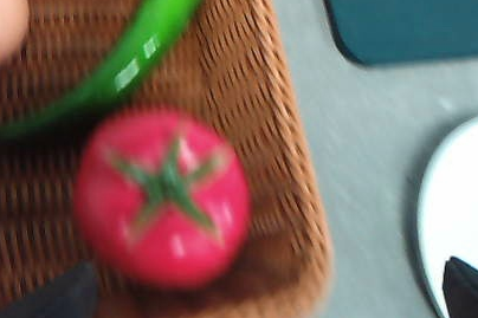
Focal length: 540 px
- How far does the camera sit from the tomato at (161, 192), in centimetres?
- roughly 22.8 cm
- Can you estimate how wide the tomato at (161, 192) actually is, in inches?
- roughly 3.1 in
